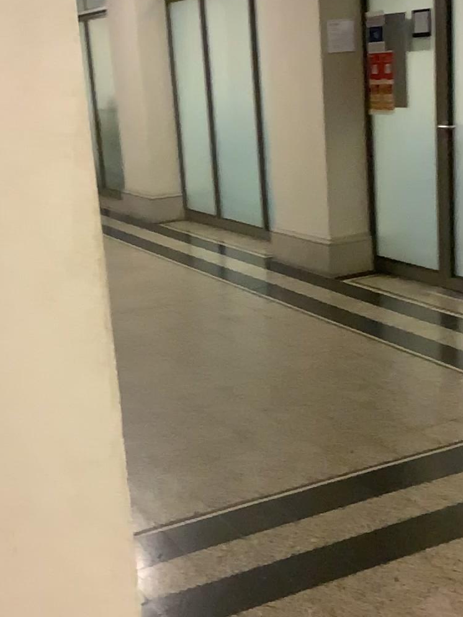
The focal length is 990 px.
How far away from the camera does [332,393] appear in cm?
454

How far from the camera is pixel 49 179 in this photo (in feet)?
4.76

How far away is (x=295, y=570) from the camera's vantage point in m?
2.99

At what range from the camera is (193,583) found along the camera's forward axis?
2.96 meters

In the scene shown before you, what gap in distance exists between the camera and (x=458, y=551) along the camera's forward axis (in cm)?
301

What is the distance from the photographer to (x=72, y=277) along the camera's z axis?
4.88 ft

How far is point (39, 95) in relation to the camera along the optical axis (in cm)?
142

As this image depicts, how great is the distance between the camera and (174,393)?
4.69 m

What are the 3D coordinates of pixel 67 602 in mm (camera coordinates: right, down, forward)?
(-260, 468, 1594)

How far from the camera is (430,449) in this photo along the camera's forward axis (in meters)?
3.82

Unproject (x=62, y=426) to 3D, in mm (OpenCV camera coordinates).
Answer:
(-257, 179, 1530)
